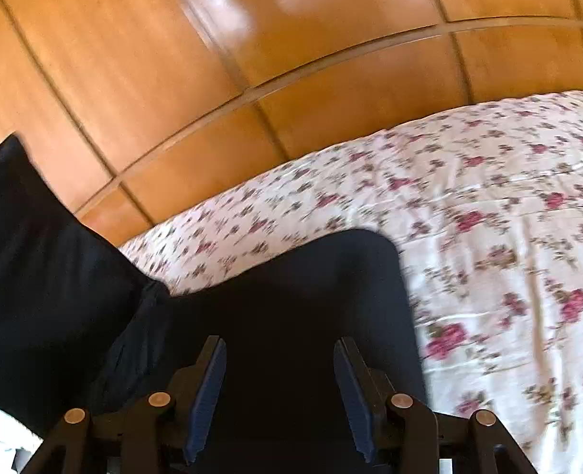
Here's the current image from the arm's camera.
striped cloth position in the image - no striped cloth visible
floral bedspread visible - yes
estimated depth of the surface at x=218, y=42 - 426 mm
